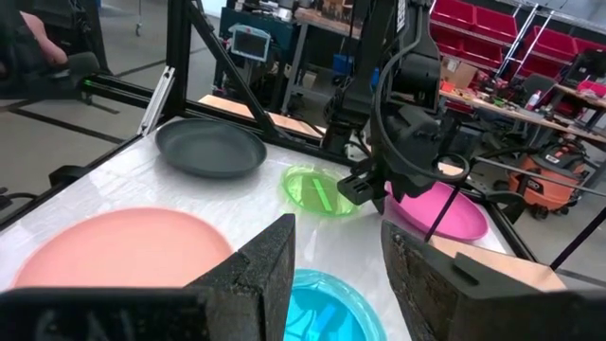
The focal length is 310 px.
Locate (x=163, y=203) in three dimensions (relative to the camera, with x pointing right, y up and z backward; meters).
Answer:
(-0.195, -0.043, -0.424)

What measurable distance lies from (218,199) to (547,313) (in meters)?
0.454

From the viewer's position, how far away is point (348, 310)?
354 mm

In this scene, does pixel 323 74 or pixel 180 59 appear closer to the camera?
pixel 180 59

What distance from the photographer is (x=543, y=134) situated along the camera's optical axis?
2876mm

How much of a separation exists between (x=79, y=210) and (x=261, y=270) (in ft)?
1.337

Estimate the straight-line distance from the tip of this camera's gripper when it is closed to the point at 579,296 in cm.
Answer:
7.6

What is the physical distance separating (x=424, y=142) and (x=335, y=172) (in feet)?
0.865

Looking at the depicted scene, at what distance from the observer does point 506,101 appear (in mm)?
2850

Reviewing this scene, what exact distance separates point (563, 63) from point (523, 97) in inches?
45.78

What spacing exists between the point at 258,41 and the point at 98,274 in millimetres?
2285

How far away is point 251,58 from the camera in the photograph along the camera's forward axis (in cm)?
239.1

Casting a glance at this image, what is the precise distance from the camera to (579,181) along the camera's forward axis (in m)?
2.455

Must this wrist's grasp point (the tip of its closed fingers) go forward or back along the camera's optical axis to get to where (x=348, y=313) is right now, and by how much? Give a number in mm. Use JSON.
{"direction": "forward", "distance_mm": 242}

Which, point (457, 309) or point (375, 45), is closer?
point (457, 309)

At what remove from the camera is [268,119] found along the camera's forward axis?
2.113 feet

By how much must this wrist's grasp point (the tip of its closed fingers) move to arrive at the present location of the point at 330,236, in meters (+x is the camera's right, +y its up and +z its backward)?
(0.029, -0.077, -0.351)

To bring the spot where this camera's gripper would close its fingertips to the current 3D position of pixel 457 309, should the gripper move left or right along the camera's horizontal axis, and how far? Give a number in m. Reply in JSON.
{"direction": "right", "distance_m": 0.020}

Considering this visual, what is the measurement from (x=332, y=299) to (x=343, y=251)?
8.9 cm

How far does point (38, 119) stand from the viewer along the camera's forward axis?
73.95 inches

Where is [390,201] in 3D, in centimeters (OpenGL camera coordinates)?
(16.0, -5.4, -57.0)

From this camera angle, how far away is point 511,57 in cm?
357.0

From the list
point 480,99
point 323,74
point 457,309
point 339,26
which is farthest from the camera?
point 323,74

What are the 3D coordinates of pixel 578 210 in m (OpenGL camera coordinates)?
(2.475, -0.350, -2.758)

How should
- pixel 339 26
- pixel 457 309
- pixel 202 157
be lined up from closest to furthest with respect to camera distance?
pixel 457 309, pixel 202 157, pixel 339 26

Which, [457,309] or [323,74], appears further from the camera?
[323,74]

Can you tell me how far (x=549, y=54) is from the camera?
11.442 feet
